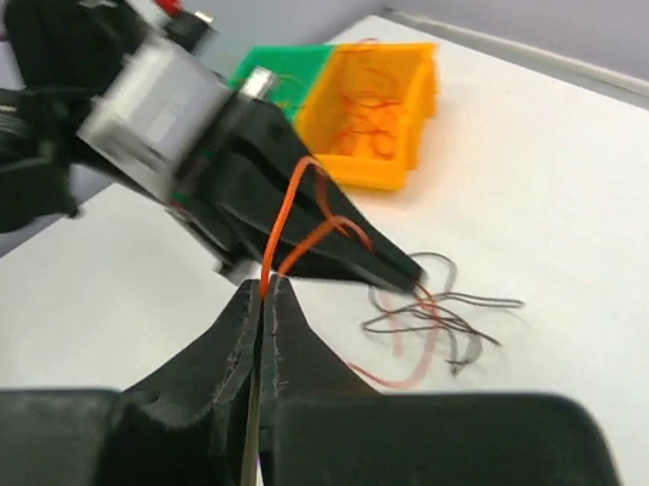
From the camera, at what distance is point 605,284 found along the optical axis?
47.6 centimetres

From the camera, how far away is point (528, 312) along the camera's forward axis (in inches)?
18.63

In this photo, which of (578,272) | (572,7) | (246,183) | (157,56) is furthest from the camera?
(572,7)

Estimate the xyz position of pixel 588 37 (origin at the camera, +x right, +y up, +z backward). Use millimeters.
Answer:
(301, 235, -651)

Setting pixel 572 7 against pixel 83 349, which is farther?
pixel 572 7

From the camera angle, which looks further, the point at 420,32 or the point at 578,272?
the point at 420,32

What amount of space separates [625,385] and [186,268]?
40.6 centimetres

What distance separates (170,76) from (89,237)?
529 mm

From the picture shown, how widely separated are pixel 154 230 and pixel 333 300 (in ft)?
0.81

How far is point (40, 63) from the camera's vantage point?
25.1 cm

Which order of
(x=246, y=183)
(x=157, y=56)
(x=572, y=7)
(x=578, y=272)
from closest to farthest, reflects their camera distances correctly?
(x=157, y=56) < (x=246, y=183) < (x=578, y=272) < (x=572, y=7)

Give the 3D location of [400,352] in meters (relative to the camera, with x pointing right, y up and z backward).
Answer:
(0.062, -0.090, -0.475)

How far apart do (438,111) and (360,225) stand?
0.44 metres

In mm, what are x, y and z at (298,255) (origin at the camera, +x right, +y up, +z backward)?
(-13, -6, -290)

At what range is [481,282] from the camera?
502mm

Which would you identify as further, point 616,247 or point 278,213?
point 616,247

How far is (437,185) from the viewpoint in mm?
590

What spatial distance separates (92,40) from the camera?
243mm

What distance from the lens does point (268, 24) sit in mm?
777

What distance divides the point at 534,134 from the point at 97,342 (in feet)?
1.64

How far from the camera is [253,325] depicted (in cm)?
10.7

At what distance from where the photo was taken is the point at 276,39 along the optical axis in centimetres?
79.7

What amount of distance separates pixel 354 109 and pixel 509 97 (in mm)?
180
